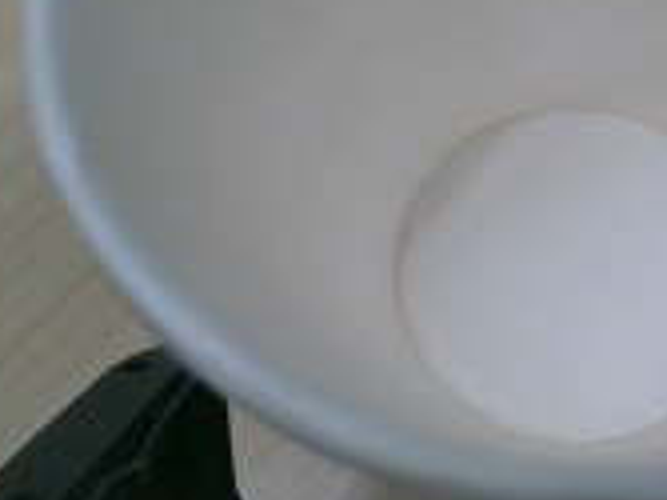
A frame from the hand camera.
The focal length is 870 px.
What distance separates point (381, 34) from the cup located at (581, 278) (inches)?
2.1 inches

What depth does the camera see the cup located at (581, 278) at (inches)?
5.3 inches

Which one is deeper in the image, point (497, 122) or point (381, 34)?
point (497, 122)

I'm checking: point (45, 350) further than 3.7 inches from the camera? Yes or no?
yes

Is point (309, 30) set back farther from the camera than point (613, 294)? Yes or no?
no

Tell me the distance between the camera and point (505, 266). Use inches.
5.4 inches

